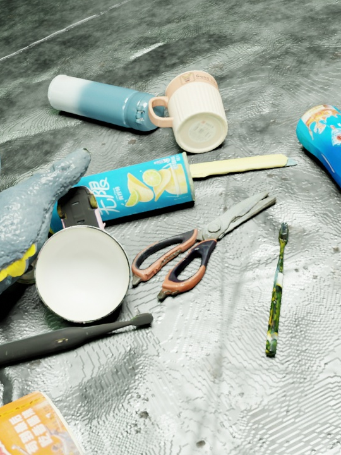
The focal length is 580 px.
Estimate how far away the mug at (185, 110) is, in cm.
88.8
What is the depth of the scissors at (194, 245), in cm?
74.3
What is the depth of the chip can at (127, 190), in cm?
81.6
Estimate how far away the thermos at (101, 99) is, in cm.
99.7
